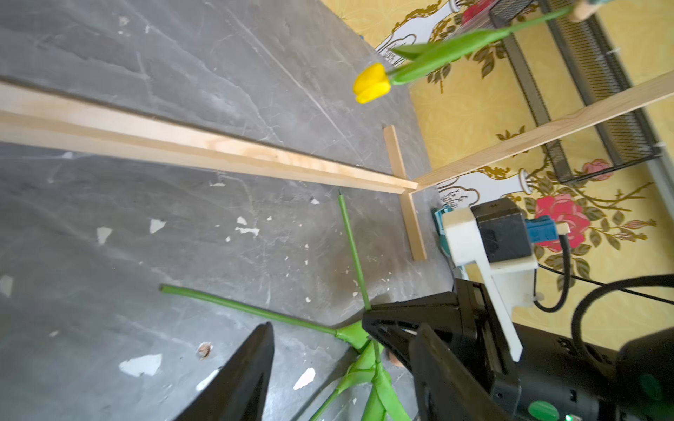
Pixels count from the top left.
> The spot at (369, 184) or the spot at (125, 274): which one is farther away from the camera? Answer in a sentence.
Out of the spot at (369, 184) and the spot at (125, 274), the one further from the camera is the spot at (369, 184).
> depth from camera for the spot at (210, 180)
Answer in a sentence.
The z-distance from the camera to the spot at (210, 180) is 217 mm.
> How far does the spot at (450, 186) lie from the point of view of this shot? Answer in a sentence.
The depth of the spot at (450, 186) is 730 mm.
